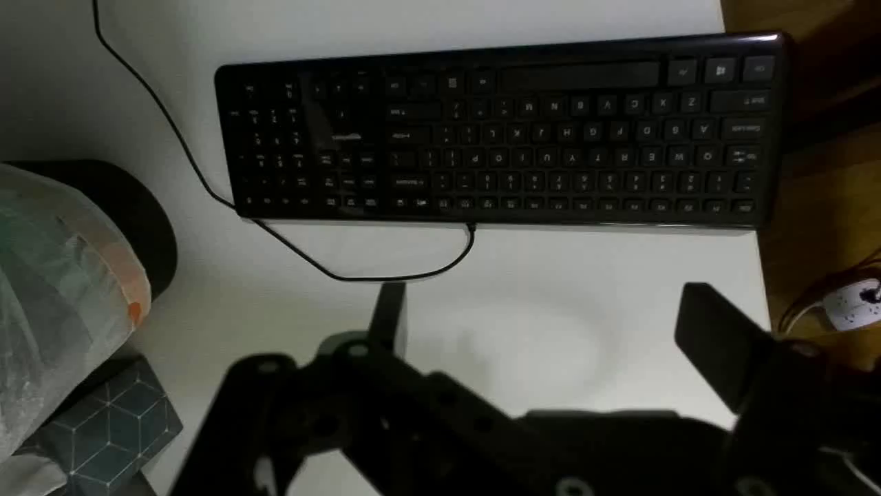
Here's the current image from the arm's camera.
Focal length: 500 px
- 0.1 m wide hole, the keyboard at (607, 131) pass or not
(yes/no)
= No.
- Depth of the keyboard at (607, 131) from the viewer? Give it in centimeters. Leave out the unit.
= 37.9
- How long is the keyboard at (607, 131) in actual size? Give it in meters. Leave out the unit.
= 0.452
